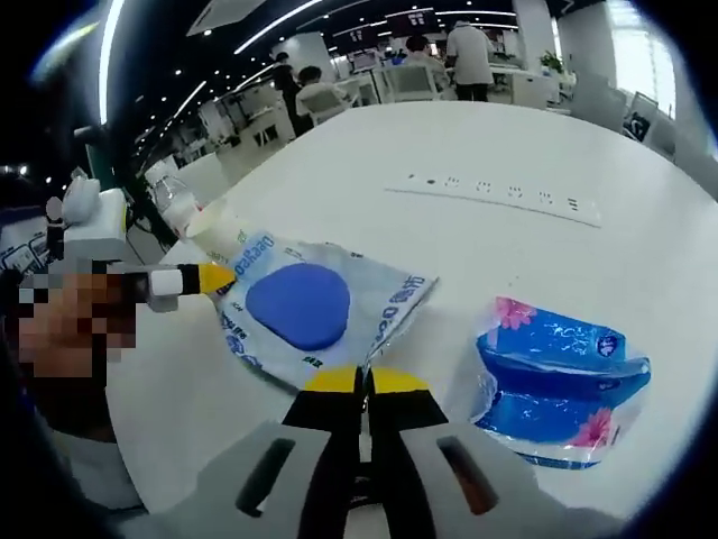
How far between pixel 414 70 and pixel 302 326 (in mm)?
2239

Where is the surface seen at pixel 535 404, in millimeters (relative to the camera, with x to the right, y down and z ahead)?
(106, 85, 97)

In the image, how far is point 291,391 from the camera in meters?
0.159

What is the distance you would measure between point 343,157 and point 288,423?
45.5 cm

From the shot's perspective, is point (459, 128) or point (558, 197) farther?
point (459, 128)

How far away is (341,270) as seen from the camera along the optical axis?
190 millimetres

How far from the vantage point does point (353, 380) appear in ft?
0.311

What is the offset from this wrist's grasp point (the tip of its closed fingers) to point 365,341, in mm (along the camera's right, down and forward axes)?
(-10, -8, 16)

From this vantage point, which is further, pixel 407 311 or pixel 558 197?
pixel 558 197

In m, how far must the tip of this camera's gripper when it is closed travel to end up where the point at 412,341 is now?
0.043

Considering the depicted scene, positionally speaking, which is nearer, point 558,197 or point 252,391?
point 252,391

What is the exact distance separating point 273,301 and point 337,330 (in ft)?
0.233

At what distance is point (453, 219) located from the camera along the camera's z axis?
0.236 metres

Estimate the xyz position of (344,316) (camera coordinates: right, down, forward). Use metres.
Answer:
(-0.012, 0.034, 0.159)

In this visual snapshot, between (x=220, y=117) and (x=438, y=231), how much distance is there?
5957mm

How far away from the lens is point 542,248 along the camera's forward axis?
7.02 inches

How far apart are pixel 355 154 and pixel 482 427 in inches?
18.18

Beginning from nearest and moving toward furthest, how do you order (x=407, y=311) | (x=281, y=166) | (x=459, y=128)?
(x=407, y=311), (x=459, y=128), (x=281, y=166)

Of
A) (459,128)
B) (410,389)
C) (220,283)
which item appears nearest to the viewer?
(410,389)

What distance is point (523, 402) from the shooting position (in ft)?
0.335

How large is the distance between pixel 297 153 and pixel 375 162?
27.9 cm

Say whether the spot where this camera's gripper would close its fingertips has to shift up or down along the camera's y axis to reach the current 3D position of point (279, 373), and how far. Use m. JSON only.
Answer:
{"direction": "down", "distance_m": 0.023}

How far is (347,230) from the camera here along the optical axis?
10.60 inches

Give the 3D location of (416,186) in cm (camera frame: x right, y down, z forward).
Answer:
(7.1, -10.4, 29.4)

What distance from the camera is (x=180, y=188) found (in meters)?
0.232

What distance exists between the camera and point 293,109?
2.805m

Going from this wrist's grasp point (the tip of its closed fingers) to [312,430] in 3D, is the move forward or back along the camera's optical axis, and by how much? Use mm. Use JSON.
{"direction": "back", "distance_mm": 69}
